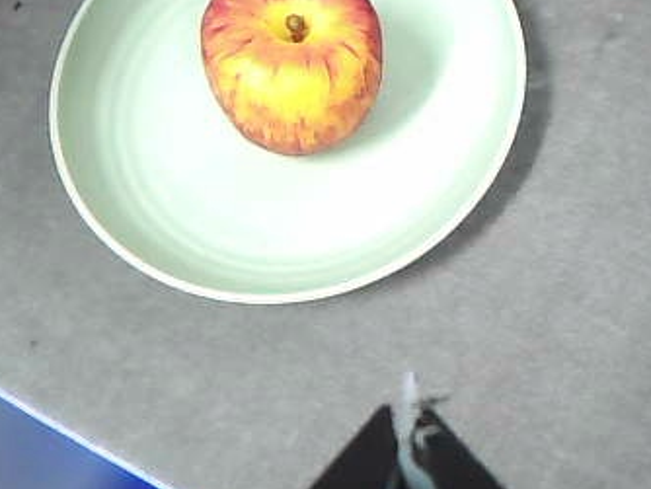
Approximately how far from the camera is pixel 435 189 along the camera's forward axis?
0.36 metres

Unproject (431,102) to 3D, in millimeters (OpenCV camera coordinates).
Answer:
(47, -62, 383)

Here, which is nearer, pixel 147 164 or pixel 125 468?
pixel 125 468

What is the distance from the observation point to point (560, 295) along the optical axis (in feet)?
1.12

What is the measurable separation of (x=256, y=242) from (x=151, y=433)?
3.40 inches

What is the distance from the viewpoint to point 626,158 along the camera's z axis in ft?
1.17

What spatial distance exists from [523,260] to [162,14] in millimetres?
198

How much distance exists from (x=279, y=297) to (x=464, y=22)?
0.15m

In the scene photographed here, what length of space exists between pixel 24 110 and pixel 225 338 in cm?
14.8

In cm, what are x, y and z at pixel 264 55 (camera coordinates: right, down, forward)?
(-2.2, -6.9, 32.4)

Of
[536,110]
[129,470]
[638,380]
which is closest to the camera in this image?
[638,380]

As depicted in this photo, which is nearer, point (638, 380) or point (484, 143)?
point (638, 380)

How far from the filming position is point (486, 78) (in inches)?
14.62

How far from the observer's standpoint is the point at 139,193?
38.0cm

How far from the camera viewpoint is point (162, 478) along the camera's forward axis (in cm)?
34.4

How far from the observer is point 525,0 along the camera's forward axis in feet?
1.29

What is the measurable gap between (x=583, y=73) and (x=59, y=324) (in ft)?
0.81

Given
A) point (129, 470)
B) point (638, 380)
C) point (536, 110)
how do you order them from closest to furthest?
point (638, 380), point (129, 470), point (536, 110)

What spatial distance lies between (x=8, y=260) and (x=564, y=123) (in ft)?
0.80

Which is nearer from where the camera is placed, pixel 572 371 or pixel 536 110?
pixel 572 371

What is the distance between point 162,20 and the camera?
1.342 feet

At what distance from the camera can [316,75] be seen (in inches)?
12.77

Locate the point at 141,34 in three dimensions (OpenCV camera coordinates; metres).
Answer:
(-0.082, -0.094, 0.406)
